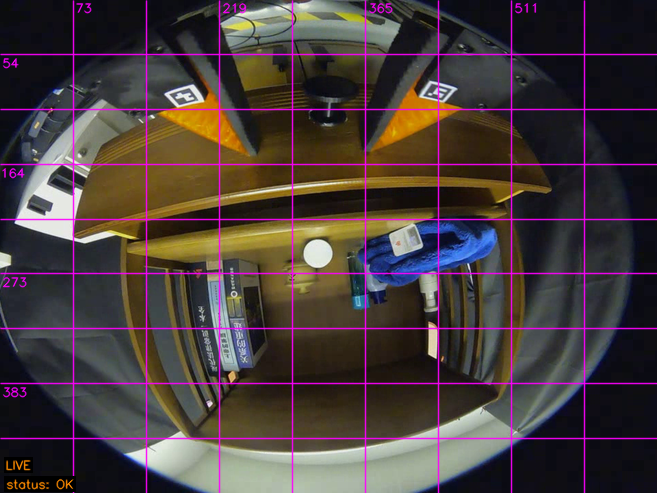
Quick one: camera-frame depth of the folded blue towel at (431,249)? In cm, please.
25.8 cm

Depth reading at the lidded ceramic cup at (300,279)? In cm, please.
48.7 cm

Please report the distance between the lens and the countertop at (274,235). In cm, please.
24.8 cm

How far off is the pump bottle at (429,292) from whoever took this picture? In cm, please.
49.6 cm

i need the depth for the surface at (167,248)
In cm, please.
23.3 cm

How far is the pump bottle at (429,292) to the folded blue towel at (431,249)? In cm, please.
29.3 cm

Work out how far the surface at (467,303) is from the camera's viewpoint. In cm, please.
38.9 cm

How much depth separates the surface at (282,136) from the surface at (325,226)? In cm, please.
9.8 cm

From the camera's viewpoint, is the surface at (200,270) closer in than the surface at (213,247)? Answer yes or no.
no

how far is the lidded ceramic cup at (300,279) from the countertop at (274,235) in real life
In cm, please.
25.8 cm

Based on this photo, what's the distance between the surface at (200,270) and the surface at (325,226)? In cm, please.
28.6 cm

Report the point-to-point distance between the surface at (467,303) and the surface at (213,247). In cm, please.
47.9 cm

